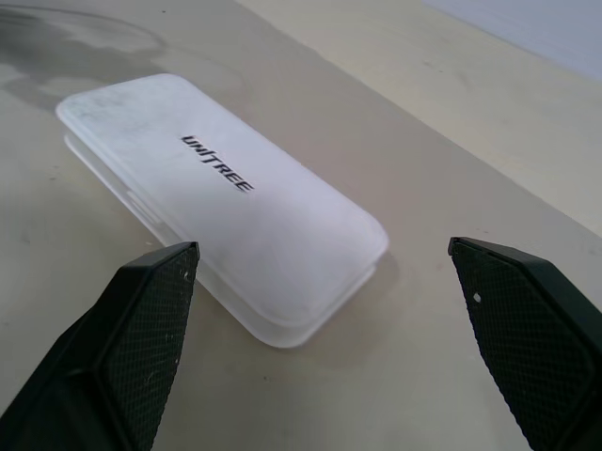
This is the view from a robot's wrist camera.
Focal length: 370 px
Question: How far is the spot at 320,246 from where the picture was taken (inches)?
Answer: approx. 6.3 inches

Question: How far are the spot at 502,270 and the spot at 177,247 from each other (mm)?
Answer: approx. 76 millimeters

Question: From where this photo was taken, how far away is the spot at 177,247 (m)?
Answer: approx. 0.095 meters

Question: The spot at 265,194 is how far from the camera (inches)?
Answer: approx. 6.8 inches

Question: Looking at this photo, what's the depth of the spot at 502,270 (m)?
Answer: approx. 0.078 meters

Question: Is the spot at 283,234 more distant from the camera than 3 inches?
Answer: yes

